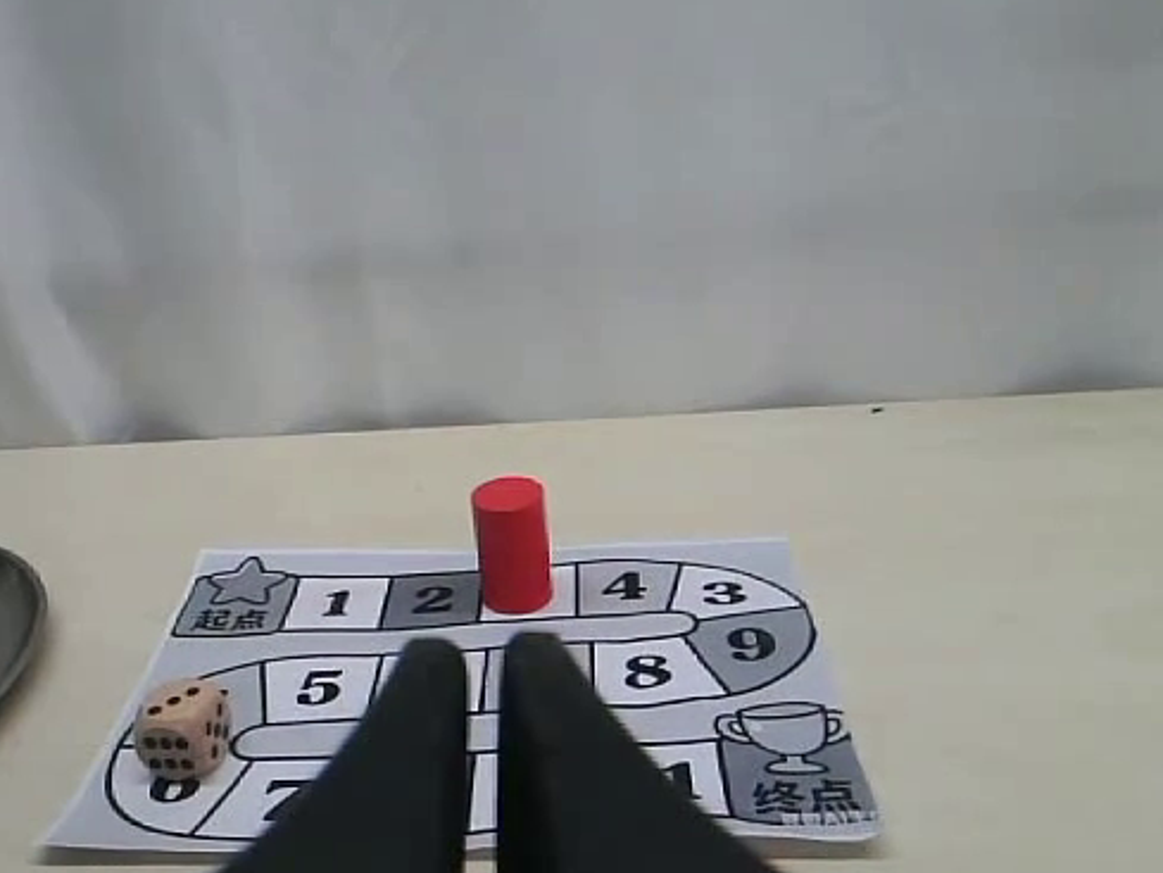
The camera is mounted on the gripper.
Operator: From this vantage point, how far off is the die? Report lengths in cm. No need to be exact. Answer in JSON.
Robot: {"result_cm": 45}
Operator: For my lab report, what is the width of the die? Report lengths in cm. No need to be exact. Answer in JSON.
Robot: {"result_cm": 4}
